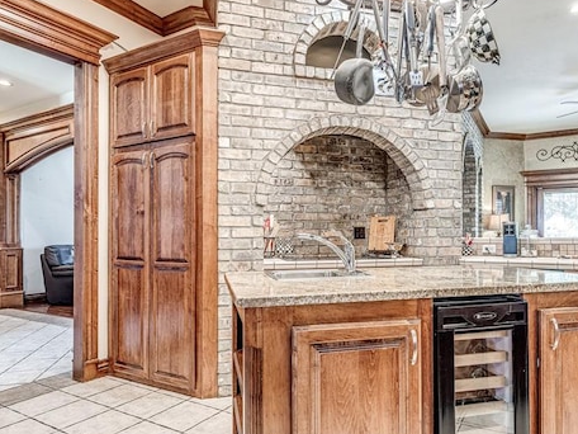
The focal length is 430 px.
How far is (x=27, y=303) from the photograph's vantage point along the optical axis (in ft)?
22.7

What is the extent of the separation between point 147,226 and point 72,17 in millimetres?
1649

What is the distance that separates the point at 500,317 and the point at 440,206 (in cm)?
215

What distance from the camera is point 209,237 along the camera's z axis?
2.99 m

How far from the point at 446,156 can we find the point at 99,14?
120 inches

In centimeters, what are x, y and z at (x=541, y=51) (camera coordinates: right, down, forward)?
(282, -184, 466)

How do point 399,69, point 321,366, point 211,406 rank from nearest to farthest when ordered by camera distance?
1. point 321,366
2. point 399,69
3. point 211,406

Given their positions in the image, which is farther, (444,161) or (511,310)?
(444,161)

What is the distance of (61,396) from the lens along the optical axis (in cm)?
309

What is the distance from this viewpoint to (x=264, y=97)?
318cm

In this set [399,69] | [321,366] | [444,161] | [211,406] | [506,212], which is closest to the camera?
[321,366]

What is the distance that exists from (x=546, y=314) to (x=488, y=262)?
2.32 m

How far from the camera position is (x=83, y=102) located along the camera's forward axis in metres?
3.45

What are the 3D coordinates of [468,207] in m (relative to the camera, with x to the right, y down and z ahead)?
(2.96, -0.15, 6.93)

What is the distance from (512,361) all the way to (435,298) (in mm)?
391

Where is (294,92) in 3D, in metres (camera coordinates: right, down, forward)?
(0.05, -0.92, 3.24)

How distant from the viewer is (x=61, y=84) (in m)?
5.60

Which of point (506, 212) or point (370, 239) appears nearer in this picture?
point (370, 239)

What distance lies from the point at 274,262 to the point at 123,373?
4.73 feet

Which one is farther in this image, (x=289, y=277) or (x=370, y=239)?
(x=370, y=239)

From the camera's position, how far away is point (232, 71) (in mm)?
3114

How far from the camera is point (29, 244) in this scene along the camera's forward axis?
7.08 m

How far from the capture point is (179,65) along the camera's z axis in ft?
10.2
